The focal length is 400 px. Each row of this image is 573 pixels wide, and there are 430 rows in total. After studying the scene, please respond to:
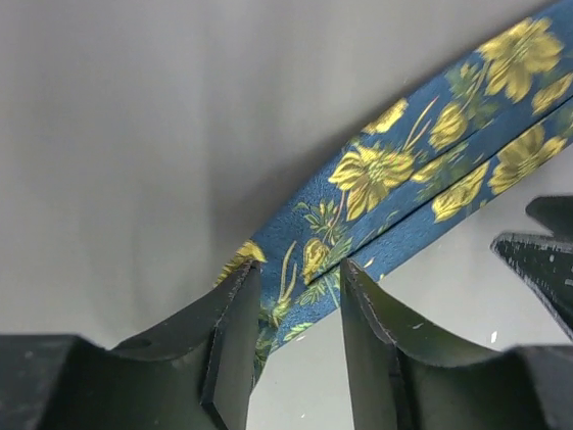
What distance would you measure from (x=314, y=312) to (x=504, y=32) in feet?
0.53

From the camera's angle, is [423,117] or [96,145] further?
[423,117]

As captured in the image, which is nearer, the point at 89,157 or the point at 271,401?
the point at 89,157

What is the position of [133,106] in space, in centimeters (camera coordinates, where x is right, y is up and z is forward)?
(-5.5, 3.9, 14.3)

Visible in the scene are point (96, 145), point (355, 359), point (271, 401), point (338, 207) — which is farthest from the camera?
point (271, 401)

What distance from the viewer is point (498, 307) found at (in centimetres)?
25.1

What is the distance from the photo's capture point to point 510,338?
0.27 metres

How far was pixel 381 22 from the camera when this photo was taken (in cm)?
16.5

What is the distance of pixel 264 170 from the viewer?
16.8 cm

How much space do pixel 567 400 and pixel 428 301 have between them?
0.21 m

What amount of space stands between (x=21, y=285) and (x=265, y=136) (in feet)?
0.35

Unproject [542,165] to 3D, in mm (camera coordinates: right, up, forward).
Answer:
(148, 28, 225)

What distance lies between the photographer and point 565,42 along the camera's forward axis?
187 mm

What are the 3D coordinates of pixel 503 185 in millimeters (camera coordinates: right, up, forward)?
(115, 16, 207)

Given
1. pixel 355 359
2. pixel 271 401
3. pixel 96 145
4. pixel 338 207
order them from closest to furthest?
pixel 355 359, pixel 96 145, pixel 338 207, pixel 271 401

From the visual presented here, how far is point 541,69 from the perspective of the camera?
0.19 m

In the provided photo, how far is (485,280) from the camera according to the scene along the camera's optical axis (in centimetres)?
23.8

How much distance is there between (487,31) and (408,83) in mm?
49

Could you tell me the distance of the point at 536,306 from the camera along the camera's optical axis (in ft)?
0.87

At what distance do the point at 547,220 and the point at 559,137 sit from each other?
4.6cm

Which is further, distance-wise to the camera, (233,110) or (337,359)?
(337,359)

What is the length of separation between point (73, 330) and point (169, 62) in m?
0.11

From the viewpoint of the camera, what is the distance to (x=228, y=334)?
0.09 meters
